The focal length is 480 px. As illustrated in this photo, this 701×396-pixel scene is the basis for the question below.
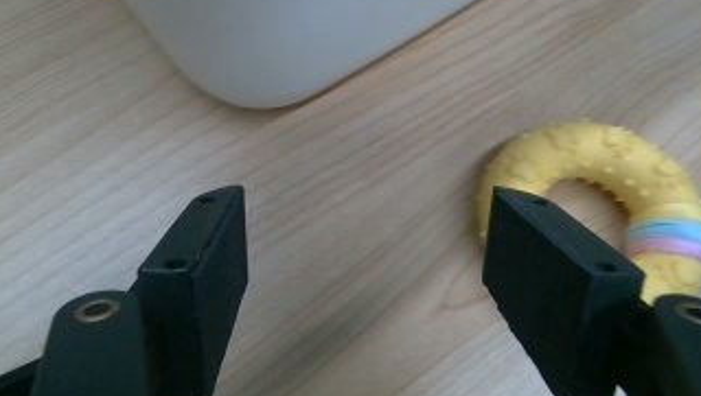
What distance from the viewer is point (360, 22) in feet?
0.496

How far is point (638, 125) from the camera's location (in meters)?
0.188

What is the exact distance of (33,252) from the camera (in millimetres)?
143

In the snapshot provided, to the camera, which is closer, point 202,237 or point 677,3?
point 202,237

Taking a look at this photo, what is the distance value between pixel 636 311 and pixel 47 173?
0.168 m

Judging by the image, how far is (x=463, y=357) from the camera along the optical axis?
0.147 metres

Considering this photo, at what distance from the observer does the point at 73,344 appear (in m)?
0.059

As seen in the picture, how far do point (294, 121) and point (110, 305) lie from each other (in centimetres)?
11.5

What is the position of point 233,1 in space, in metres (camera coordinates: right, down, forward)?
(-0.030, -0.051, 0.120)

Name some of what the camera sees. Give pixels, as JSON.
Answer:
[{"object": "ring", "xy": [590, 180]}]

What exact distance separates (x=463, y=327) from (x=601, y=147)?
7.3cm

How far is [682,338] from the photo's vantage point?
2.49 inches

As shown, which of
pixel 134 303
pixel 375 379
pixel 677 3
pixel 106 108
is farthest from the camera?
pixel 677 3

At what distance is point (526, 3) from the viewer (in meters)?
0.207

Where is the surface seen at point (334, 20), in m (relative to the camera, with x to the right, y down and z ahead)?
(-0.005, -0.054, 0.143)

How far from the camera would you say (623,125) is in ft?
0.615

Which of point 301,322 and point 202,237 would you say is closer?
point 202,237

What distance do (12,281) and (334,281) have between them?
100 mm
